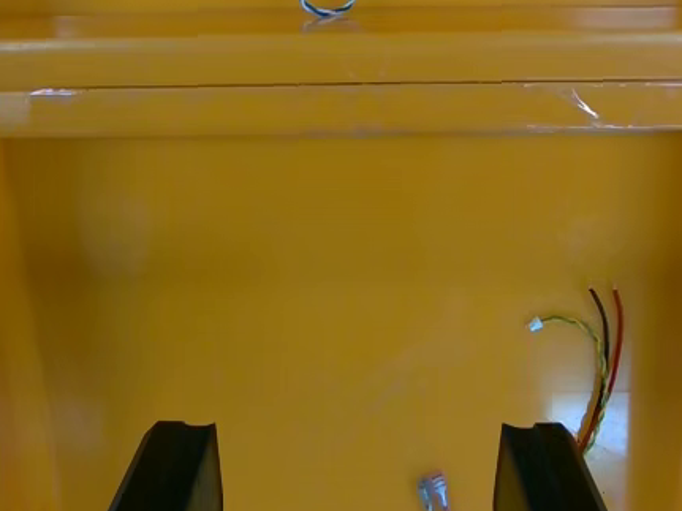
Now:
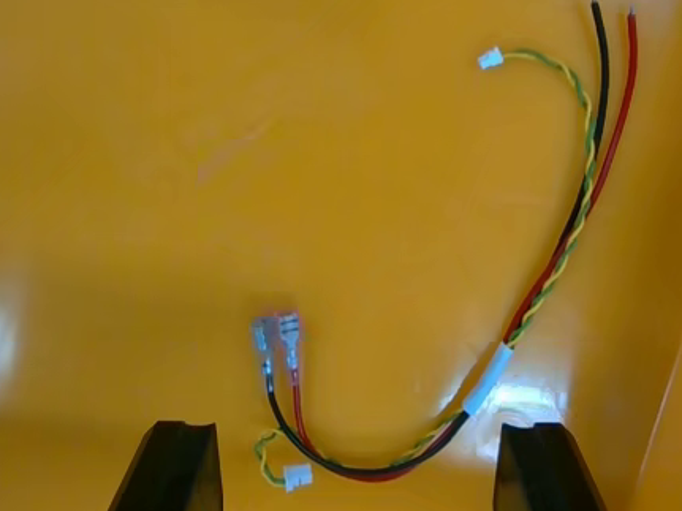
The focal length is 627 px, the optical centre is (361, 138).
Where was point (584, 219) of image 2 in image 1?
[606, 401]
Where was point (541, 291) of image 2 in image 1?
[588, 444]
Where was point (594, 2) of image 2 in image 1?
[590, 288]
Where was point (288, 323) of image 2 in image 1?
[438, 482]
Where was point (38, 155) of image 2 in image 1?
[285, 412]
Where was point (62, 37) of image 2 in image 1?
[292, 351]
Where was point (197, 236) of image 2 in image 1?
[379, 442]
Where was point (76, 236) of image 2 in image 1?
[310, 451]
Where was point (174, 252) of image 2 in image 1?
[367, 452]
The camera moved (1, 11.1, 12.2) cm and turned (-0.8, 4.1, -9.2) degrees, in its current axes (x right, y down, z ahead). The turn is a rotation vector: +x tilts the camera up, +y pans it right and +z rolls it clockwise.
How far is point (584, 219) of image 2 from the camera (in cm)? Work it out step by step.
Match in image 1: (606, 401)
Lens distortion: small
Corrected for the turn = (606, 401) rotated by (0.8, -4.1, 9.2) degrees = (512, 416)
Shift in y = 416 − 219 = 197 px
Pixels from centre = 416 − 138 = 278 px
Depth = (focal length × move down − pixels from centre × move ahead) ÷ shift = (627 × 11.1 − 278 × 12.2) ÷ 197 = (6959.7 − 3391.6) ÷ 197 = 3568.1 ÷ 197 = 18.1 cm
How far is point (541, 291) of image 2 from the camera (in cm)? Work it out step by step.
Match in image 1: (588, 444)
Lens distortion: small
Corrected for the turn = (588, 444) rotated by (0.8, -4.1, 9.2) degrees = (488, 455)
Shift in y = 455 − 291 = 164 px
Pixels from centre = 455 − 138 = 317 px
Depth = (focal length × move down − pixels from centre × move ahead) ÷ shift = (627 × 11.1 − 317 × 12.2) ÷ 164 = (6959.7 − 3867.4) ÷ 164 = 3092.3 ÷ 164 = 18.9 cm
